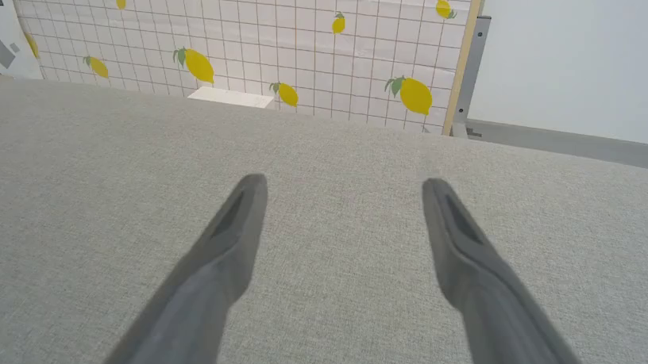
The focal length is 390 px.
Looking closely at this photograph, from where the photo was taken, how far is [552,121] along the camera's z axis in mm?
1097

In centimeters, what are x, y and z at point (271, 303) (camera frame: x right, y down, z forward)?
(-3.4, 8.0, 26.6)

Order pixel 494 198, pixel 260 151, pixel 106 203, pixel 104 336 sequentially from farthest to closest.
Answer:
pixel 260 151 > pixel 494 198 > pixel 106 203 > pixel 104 336

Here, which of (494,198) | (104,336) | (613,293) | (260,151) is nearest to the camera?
(104,336)

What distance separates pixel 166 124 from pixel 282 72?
0.598 m

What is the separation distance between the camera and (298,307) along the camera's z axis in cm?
26.5

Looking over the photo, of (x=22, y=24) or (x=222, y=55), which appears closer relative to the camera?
(x=222, y=55)

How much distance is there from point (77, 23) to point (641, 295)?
132.5cm

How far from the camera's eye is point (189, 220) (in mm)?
322

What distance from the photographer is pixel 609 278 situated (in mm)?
294

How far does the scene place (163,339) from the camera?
0.213 ft

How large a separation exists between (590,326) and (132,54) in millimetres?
1188

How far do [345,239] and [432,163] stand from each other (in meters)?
0.153

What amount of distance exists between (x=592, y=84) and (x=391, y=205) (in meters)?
0.977

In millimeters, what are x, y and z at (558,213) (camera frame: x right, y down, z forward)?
(214, 29, 355)

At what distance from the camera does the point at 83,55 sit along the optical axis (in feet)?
3.703

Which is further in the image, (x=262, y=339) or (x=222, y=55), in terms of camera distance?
(x=222, y=55)

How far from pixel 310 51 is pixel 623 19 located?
30.58 inches

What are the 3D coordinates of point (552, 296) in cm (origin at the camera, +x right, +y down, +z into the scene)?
(16.0, 8.0, 27.7)

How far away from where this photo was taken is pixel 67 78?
1194mm

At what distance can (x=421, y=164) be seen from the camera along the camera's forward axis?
41.1 cm

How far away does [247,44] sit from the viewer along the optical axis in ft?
3.224

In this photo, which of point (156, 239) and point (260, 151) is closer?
point (156, 239)
